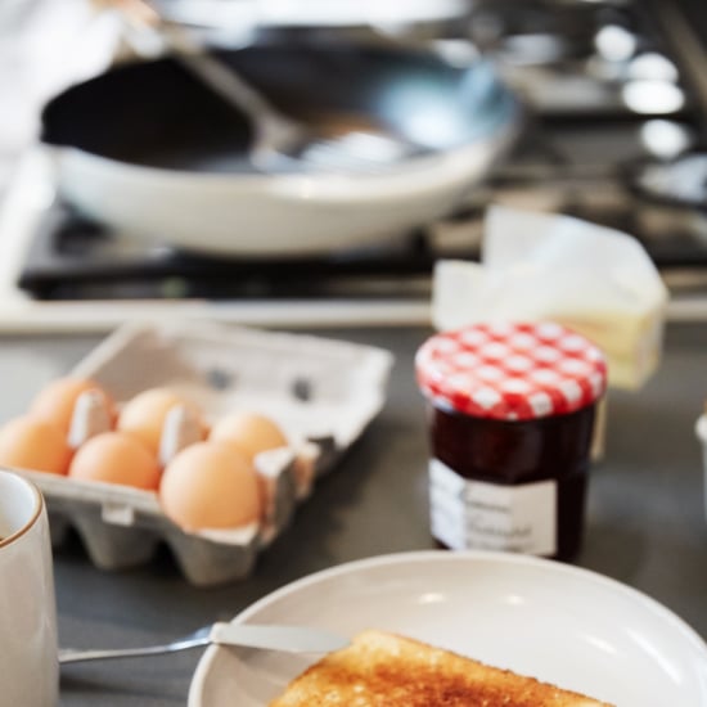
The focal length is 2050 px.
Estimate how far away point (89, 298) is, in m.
1.085
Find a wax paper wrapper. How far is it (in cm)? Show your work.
Pixel: (561, 286)
Edges: (437, 262), (663, 316)
Apparent size = sqrt((663 - 437)^2 + (316 - 262)^2) = 232 px
Actual size ≈ 10.4 cm
Depth = focal length * actual size / apparent size = 2050 * 10.4 / 232 = 91.9 cm
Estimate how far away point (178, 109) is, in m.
1.278
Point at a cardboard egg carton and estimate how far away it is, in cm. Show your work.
Pixel: (220, 386)
Edges: (53, 540), (372, 347)
Apparent size = sqrt((372 - 53)^2 + (540 - 347)^2) = 373 px
Actual size ≈ 17.4 cm
Depth = focal length * actual size / apparent size = 2050 * 17.4 / 373 = 95.6 cm
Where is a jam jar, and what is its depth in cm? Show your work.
Pixel: (510, 436)
Edges: (510, 323), (510, 549)
Apparent size = 549 - 323 = 226 px
Actual size ≈ 9.2 cm
Depth = focal length * actual size / apparent size = 2050 * 9.2 / 226 = 83.5 cm
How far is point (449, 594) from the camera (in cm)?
82.2
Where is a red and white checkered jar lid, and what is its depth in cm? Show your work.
Pixel: (510, 370)
Edges: (415, 369), (606, 373)
Apparent size = sqrt((606 - 415)^2 + (373 - 369)^2) = 191 px
Actual size ≈ 7.8 cm
Depth = focal length * actual size / apparent size = 2050 * 7.8 / 191 = 83.7 cm
